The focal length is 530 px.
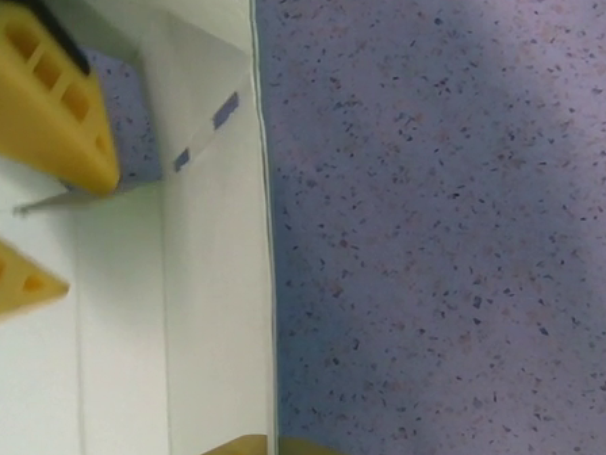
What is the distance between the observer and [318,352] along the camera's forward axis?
0.708 ft

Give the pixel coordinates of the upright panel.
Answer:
(215, 317)

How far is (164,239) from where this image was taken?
0.699 feet

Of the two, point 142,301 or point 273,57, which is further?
point 273,57

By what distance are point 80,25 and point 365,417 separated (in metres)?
0.183

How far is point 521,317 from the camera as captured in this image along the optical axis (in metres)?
0.217

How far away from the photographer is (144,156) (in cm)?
23.3

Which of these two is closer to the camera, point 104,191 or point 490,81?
point 104,191

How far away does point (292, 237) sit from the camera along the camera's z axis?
22.5 centimetres

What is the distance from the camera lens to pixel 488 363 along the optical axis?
8.41 inches

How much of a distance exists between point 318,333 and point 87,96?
0.124 m

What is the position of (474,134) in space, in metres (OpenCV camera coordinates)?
(0.072, -0.039, 0.231)

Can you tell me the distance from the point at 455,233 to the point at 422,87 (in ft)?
0.212

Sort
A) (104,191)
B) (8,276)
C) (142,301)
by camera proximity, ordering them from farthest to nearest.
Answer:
(142,301)
(104,191)
(8,276)

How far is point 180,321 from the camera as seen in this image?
0.625ft

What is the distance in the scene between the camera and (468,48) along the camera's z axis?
23.8 cm

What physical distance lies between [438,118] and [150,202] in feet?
0.415

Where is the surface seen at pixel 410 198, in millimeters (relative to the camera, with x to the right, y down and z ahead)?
(45, -12, 226)
